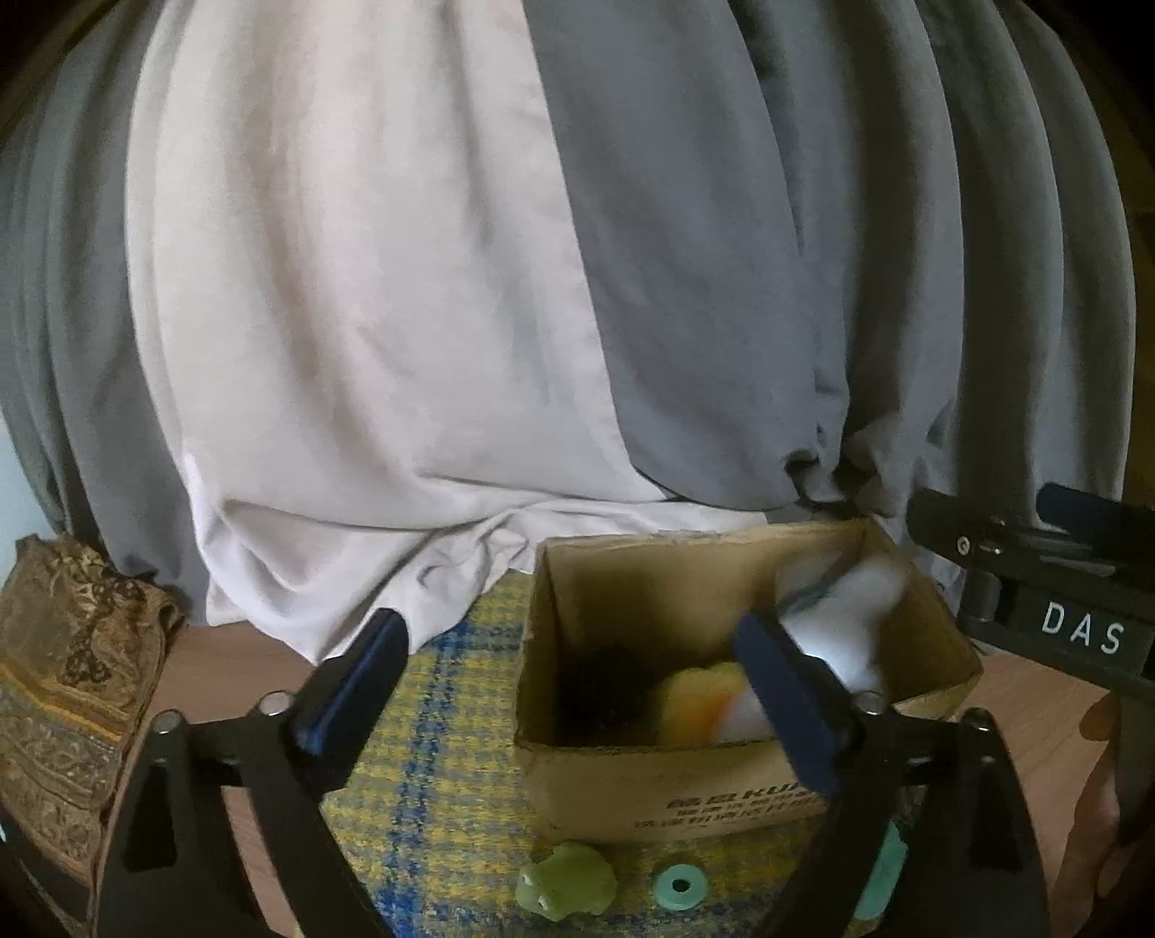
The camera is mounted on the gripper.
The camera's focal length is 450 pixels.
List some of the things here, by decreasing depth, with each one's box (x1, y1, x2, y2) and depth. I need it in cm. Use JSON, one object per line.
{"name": "cardboard box", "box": [515, 520, 982, 843], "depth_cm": 29.2}
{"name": "black fuzzy object", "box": [559, 645, 655, 744], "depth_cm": 27.8}
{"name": "yellow blue plaid cloth", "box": [323, 574, 819, 938], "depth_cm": 24.3}

